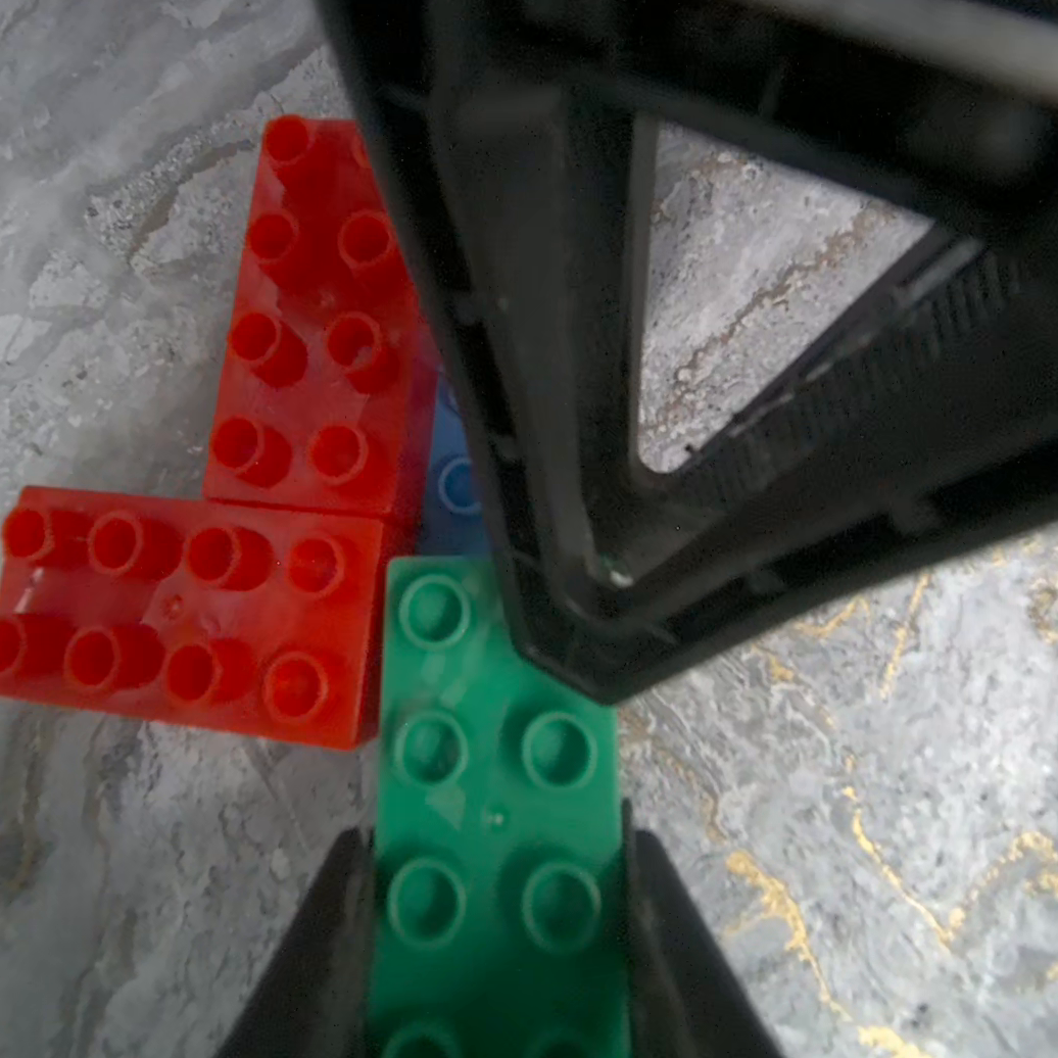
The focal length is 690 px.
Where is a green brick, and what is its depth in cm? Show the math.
Pixel: (501, 959)
Opposite edges: (375, 843), (621, 843)
Size in pixels = 621 - 375 = 246 px
True size ≈ 3.0 cm
Depth = focal length × true size / size in pixels = 690 × 3.0 / 246 = 8.4 cm
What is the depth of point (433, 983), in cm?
8.1
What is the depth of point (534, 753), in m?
0.087
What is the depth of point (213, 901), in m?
0.132
